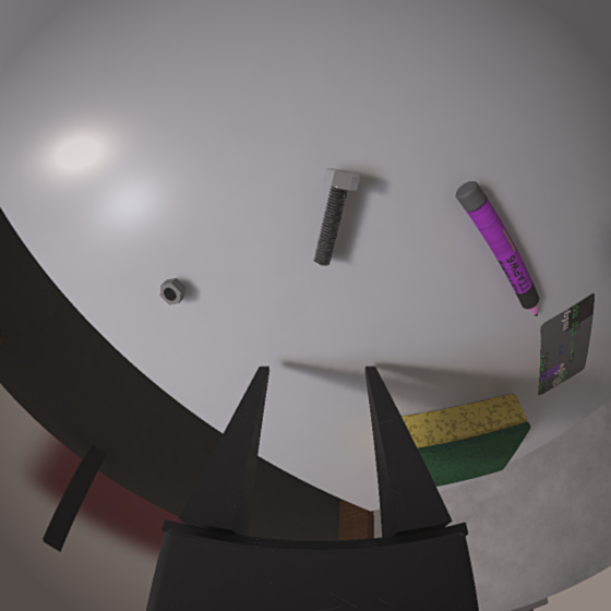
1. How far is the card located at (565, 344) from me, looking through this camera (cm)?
It's roughly 14.1 cm from the lens.
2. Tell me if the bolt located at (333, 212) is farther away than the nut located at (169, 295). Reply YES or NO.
NO
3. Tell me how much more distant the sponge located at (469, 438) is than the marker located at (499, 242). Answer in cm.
The sponge located at (469, 438) sits 4.8 cm further back.
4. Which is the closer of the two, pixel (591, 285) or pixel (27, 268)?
The closer one is pixel (591, 285).
